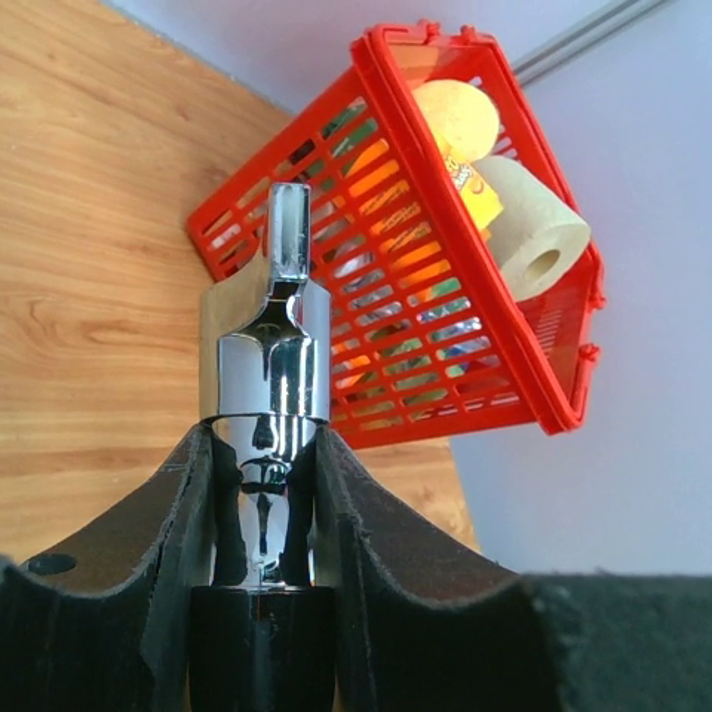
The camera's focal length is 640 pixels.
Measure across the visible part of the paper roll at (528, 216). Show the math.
True size ≈ 13.5 cm
Edge pixels: (498, 156), (559, 278)
Size in pixels = √((559 − 498)² + (278 − 156)²) = 136 px
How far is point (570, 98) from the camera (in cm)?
85.0
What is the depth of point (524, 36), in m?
0.83
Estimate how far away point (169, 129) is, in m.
0.62
